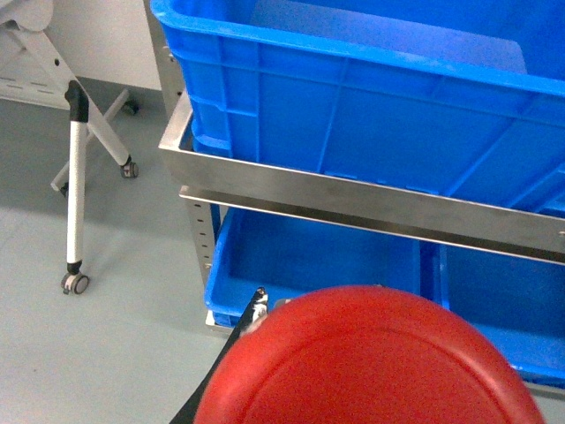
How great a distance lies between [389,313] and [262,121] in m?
0.26

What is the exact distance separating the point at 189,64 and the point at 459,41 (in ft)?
1.42

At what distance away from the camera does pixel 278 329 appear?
0.279 feet

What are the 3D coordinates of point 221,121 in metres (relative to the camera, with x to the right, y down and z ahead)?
(-0.065, -0.091, 0.326)

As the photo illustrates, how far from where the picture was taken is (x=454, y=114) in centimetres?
27.6

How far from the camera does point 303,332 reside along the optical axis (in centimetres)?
8.4

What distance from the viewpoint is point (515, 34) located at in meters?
0.52

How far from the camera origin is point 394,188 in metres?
0.36

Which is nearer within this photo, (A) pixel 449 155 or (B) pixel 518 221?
(A) pixel 449 155

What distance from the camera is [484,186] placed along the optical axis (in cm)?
35.4

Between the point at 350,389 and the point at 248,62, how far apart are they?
245mm

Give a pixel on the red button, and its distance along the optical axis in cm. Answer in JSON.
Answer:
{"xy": [370, 361], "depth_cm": 8.2}

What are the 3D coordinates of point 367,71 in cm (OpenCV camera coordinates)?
(5.4, -10.7, 25.2)

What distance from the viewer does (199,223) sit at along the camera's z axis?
719 millimetres

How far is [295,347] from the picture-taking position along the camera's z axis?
0.268ft

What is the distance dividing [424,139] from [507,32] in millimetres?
364

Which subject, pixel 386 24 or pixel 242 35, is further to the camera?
pixel 386 24

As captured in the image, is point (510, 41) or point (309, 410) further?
point (510, 41)
